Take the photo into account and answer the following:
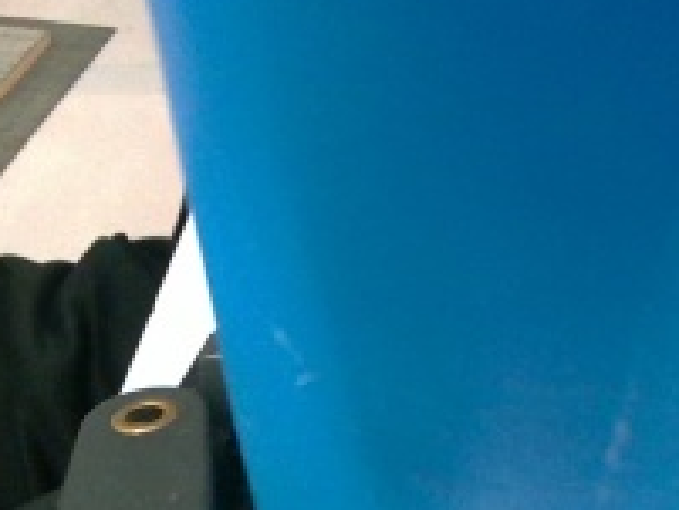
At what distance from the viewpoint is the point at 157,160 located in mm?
1551

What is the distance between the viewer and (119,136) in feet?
5.293

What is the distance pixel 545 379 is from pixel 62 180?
157.1cm

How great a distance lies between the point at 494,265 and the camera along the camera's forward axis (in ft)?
0.145

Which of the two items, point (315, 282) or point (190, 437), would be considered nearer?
point (315, 282)

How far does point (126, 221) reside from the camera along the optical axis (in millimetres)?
1416

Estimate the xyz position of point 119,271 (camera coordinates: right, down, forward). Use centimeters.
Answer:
(-11.7, 0.9, 41.3)

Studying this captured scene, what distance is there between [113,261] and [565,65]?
16.06 inches

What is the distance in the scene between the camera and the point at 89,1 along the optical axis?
6.819 ft

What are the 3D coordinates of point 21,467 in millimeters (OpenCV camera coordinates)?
(-138, 94, 343)

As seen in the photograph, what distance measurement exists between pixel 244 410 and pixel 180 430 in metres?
0.017

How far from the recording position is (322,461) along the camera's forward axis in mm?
60

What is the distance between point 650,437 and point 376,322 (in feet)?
0.071

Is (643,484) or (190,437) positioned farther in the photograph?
(190,437)

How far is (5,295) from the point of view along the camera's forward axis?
1.310 ft

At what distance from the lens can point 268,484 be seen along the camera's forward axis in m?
0.068
